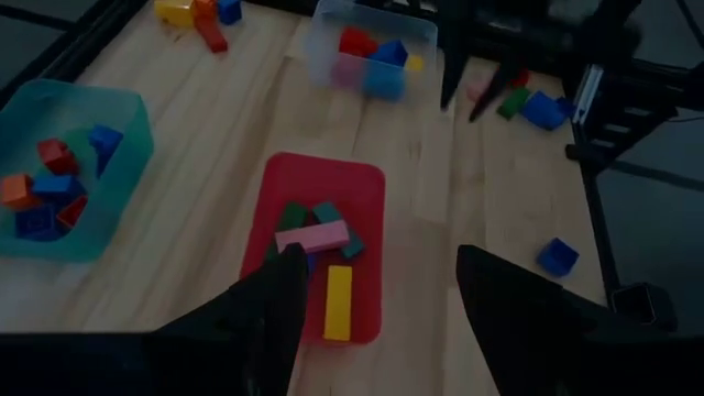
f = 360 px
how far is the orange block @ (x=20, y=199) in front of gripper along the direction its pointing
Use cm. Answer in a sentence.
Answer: In the gripper's forward direction, the gap from the tips to the orange block @ (x=20, y=199) measures 22.9 centimeters.
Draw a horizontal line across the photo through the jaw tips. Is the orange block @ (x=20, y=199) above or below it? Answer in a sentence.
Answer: In the photo, the orange block @ (x=20, y=199) is above the jaw tips.
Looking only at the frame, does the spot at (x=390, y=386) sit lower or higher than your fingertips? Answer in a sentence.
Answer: In the frame, the spot at (x=390, y=386) appears lower than the fingertips.
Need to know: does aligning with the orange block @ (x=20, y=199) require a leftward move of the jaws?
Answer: yes
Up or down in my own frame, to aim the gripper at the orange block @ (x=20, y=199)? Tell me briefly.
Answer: It's down in the gripper's frame.
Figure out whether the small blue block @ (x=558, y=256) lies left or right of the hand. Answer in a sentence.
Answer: Compared with the jaws, the small blue block @ (x=558, y=256) is off to the right.
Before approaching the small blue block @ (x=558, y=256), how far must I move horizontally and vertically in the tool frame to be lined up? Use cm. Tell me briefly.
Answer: The gripper should go 22.8 centimeters right and 14.8 centimeters down.
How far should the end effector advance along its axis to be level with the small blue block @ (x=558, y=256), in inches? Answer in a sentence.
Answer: The fingertips would draw level with the small blue block @ (x=558, y=256) after a forward move of 10.7 inches.
